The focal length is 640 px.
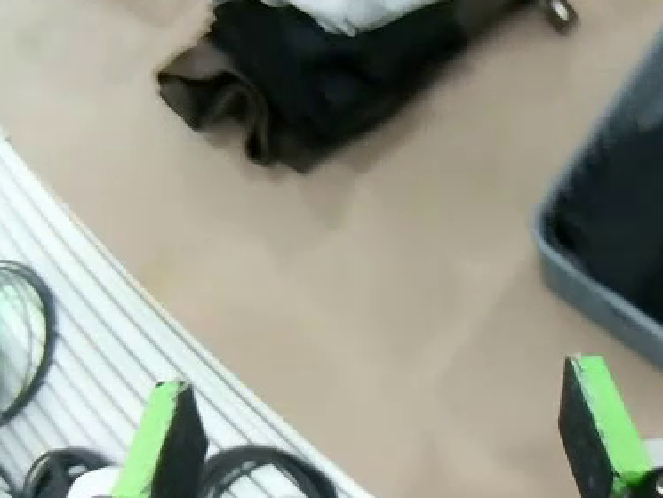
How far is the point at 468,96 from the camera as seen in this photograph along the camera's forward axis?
57.4 cm

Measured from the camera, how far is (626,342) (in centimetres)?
46.2

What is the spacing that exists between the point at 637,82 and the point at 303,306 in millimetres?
330

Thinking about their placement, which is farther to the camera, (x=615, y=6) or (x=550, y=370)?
(x=615, y=6)

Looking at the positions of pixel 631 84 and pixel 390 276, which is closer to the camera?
pixel 631 84

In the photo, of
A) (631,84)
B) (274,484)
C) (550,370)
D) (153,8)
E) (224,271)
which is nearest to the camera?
(631,84)

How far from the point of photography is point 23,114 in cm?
73.0

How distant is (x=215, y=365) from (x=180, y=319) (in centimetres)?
14.9

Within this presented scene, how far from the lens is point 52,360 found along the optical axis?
0.786 m

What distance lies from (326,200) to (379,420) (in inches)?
7.90

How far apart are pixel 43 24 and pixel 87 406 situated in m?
0.495

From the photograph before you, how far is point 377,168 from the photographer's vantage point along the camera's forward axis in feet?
1.896

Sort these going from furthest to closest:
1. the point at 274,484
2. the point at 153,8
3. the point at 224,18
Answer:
1. the point at 153,8
2. the point at 274,484
3. the point at 224,18

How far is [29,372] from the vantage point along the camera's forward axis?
31.00 inches

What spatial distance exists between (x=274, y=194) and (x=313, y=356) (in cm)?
15.5

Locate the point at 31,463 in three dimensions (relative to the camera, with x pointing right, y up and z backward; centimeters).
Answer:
(-39.9, -28.0, -75.6)

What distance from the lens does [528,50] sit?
1.872 feet

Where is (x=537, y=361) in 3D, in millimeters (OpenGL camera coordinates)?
(163, -92, -493)

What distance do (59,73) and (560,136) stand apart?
0.585 meters

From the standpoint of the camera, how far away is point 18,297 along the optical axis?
825 millimetres

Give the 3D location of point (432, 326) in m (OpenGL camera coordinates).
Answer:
(0.082, -0.064, -0.525)

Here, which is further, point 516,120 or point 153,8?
point 153,8

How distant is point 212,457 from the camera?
0.681 meters
